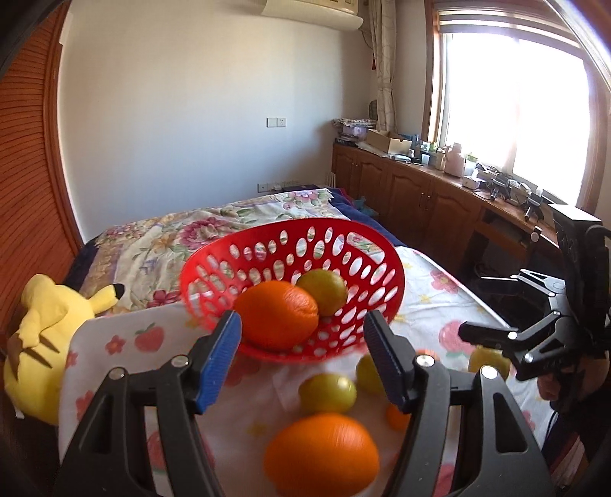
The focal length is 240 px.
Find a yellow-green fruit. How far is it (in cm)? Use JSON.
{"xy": [324, 291], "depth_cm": 28.3}
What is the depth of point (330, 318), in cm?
30.3
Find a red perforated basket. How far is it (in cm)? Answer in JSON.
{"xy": [214, 268], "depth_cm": 28.4}
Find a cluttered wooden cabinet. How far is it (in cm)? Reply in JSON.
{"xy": [420, 191], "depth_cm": 138.3}
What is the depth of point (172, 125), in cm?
144.0
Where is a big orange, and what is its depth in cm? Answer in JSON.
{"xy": [322, 455], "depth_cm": 10.9}
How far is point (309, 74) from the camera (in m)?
1.643
